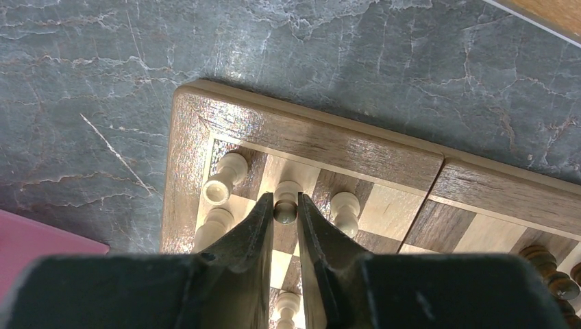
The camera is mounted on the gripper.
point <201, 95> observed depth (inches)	6
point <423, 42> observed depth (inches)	6
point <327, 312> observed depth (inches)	2
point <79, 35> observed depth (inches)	7
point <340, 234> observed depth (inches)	4
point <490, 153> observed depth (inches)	7
